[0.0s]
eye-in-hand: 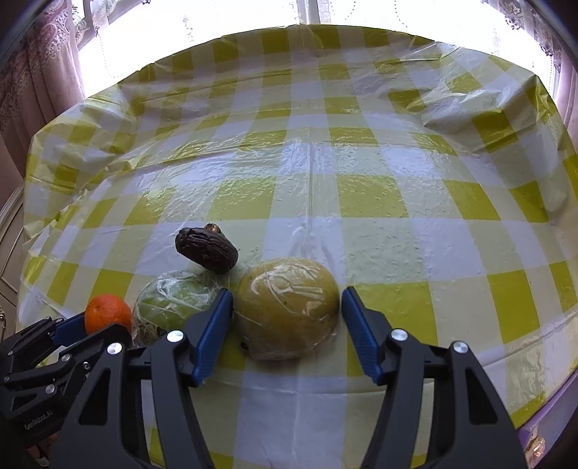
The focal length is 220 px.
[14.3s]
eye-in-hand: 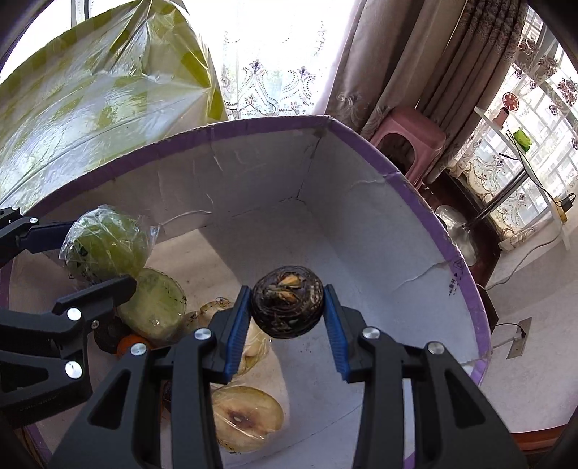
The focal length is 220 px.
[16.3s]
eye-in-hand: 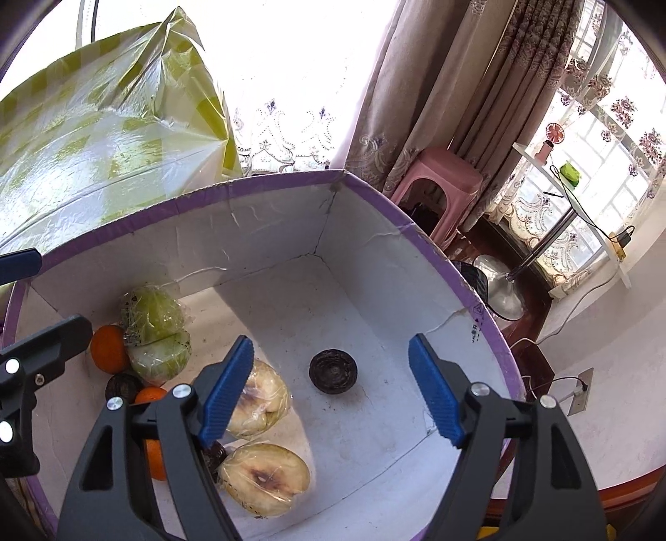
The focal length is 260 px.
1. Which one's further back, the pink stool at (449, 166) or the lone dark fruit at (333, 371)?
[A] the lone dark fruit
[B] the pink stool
B
